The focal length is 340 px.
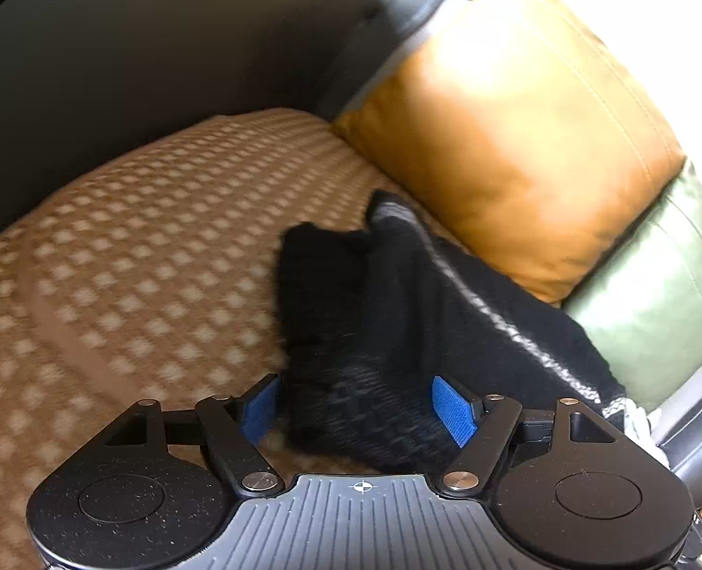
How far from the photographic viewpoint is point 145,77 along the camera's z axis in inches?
7.18

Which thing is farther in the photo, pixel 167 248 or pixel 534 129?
pixel 534 129

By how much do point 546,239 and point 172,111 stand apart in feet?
1.337

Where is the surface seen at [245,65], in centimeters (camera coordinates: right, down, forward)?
(-10.3, -21.9, 28.1)

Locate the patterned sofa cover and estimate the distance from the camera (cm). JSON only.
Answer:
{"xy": [141, 264], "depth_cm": 15.9}

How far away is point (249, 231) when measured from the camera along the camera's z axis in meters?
0.218

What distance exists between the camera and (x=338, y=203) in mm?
307

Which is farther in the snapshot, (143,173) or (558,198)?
(558,198)

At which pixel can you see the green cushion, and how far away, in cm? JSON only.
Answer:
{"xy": [644, 301], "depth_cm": 38.2}

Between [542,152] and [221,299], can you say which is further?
[542,152]

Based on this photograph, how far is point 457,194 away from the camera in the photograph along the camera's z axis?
0.374 metres

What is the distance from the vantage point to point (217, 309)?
6.66 inches

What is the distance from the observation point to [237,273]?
0.191m

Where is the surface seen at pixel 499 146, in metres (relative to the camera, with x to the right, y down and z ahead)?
(0.163, -0.155, 0.335)

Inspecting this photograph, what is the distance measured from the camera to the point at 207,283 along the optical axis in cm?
17.5

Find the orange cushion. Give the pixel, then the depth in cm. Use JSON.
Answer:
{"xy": [506, 140], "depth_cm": 33.1}

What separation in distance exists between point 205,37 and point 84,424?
0.281m

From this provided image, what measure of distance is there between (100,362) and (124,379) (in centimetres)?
1.4

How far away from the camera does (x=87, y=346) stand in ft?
0.389

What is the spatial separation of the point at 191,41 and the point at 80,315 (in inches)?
8.66
